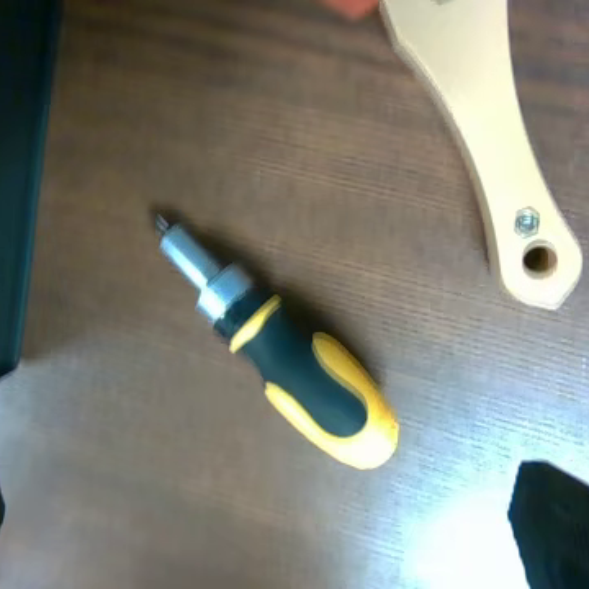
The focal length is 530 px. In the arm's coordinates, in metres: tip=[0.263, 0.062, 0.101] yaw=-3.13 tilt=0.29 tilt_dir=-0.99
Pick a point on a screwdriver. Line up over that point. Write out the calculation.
Screwdriver: pixel (319, 386)
Spot straight below the gripper: (297, 350)
Gap right in the picture ≈ 0.008 m
Gap up in the picture ≈ -0.011 m
Picture right, in the arm's axes = (cos(yaw), sin(yaw)) = (cos(-3.13), sin(-3.13)) = (-1.000, -0.012)
Picture up, in the arm's axes = (-sin(yaw), cos(yaw)) = (0.012, -1.000)
Move = gap right * picture right + gap up * picture up = 0.008 * (-1.000, -0.012) + (-0.011) * (0.012, -1.000) = (-0.008, 0.011) m
Goal = tip + move = (0.263, 0.062) + (-0.008, 0.011) = (0.255, 0.073) m
Length of the move = sqrt((-0.008)^2 + 0.011^2) = 0.014 m
Already lined up (within 0.02 m)? 0.014 < 0.02, so yes
